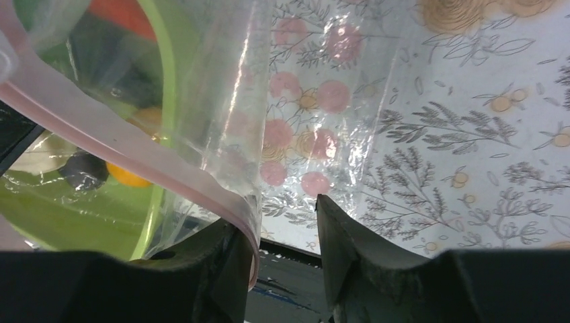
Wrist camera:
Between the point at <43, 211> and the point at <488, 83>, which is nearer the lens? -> The point at <488, 83> is closer to the camera.
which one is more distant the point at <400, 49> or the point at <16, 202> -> The point at <16, 202> is farther.
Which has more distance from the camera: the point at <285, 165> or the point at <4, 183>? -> The point at <4, 183>, it's more distant.
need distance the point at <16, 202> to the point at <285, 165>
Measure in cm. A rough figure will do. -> About 30 cm apart.
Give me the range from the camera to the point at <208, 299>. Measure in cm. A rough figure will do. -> Close to 6 cm.
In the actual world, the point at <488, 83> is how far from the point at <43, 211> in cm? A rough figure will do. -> Roughly 43 cm in a straight line.
